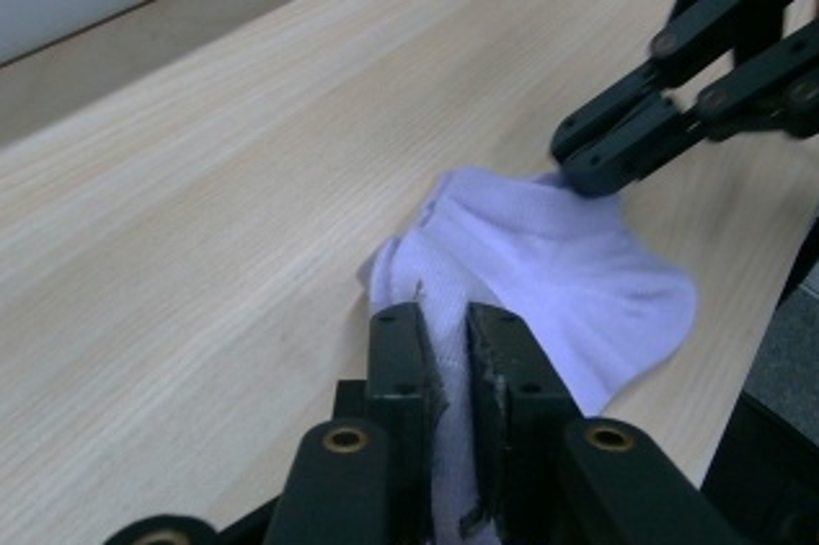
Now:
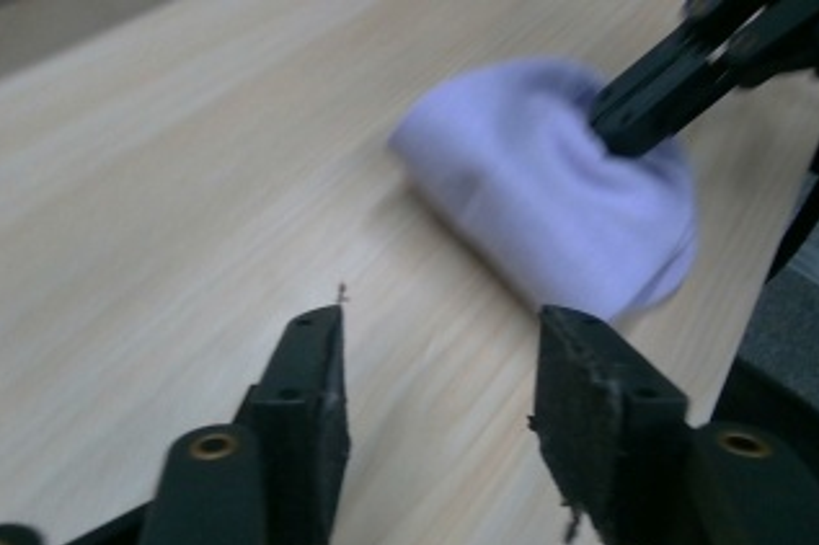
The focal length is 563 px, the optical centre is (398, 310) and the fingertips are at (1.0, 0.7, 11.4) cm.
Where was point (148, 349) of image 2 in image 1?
[170, 413]
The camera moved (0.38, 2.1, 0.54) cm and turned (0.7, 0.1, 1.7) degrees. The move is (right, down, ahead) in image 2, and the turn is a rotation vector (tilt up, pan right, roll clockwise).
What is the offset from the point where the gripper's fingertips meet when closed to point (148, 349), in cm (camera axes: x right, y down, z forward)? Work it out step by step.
Match in image 1: (170, 413)
Lens distortion: small
Corrected for the turn = (170, 413) rotated by (-0.7, -0.1, -1.7) degrees = (172, 427)
Disparity in y = 427 - 349 = 78 px
Pixels from centre = 427 - 310 = 117 px
Depth = (focal length * move down - pixels from centre * move ahead) / disparity = (563 * 2.1 - 117 * 0.54) / 78 = (1182.3 - 63.18) / 78 = 1119.12 / 78 = 14.3 cm
Right of the camera = (x - centre x) * depth / focal length = (148 - 398) * 14.3 / 563 = -6.3 cm
Down from the camera = (y - centre y) * depth / focal length = (349 - 310) * 14.3 / 563 = 1.0 cm
From the fingertips = (right, down, depth) - fingertips = (-6.3, 1.0, 14.3) - (1.0, 0.7, 11.4) = (-7.3, 0.3, 2.9) cm
Between the fingers? no
